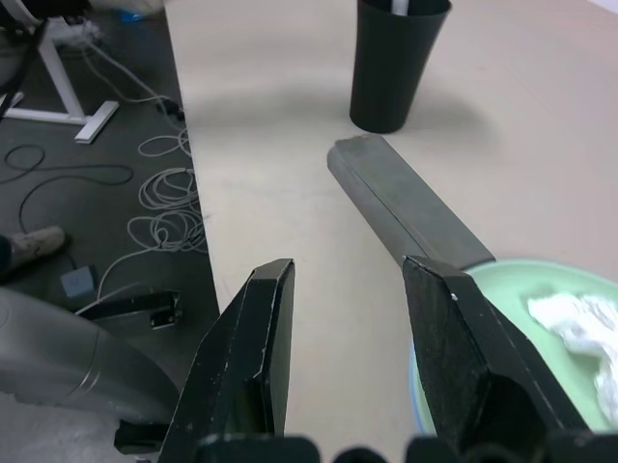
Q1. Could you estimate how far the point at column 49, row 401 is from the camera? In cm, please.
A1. About 41.9 centimetres from the camera.

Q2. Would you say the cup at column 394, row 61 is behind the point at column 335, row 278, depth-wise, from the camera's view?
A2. Yes

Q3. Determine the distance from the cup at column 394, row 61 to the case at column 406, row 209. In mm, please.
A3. Best guess: 129 millimetres.

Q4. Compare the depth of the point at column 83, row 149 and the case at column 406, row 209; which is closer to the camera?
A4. It's the case at column 406, row 209.

